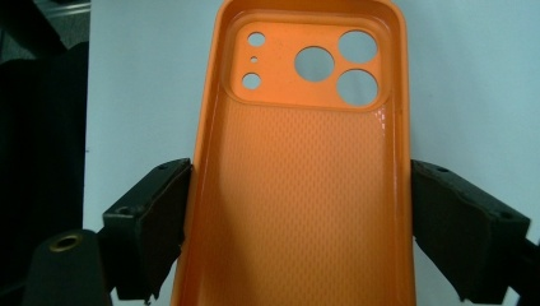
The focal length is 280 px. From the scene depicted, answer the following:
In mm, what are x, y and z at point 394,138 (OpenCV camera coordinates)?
(41, -5, 91)

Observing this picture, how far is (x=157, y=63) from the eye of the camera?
0.22 metres

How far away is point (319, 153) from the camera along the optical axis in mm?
91

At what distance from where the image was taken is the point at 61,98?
0.28m

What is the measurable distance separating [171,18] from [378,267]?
0.24m

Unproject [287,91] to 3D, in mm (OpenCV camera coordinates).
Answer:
(6, -22, 97)

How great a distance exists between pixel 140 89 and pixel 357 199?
0.629ft

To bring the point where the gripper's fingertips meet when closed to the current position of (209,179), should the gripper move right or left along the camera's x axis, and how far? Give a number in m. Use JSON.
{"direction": "left", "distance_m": 0.028}

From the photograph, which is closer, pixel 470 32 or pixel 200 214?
pixel 200 214

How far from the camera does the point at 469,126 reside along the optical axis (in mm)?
196

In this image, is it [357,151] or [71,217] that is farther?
[71,217]

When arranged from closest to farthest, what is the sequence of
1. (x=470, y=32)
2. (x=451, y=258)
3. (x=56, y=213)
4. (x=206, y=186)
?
(x=451, y=258)
(x=206, y=186)
(x=470, y=32)
(x=56, y=213)

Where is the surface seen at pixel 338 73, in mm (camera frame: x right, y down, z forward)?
(24, -28, 98)

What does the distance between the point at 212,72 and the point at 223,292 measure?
0.226ft

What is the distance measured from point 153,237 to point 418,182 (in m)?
0.07

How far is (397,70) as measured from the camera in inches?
3.66

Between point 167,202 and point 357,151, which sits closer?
point 167,202

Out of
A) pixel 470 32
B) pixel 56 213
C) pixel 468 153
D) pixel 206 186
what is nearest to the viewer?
pixel 206 186

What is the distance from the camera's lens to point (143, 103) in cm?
21.1

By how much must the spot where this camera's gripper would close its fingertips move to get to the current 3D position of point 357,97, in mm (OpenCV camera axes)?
(56, -48, 93)

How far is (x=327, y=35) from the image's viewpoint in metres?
0.10

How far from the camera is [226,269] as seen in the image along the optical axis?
0.270ft

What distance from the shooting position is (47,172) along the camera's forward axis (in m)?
0.26

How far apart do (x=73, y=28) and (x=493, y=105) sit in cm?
131.8

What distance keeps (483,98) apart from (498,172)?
0.183 ft

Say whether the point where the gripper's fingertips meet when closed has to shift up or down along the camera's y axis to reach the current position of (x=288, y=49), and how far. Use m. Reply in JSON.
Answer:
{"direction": "up", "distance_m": 0.044}

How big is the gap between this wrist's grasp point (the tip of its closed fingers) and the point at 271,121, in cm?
2.6
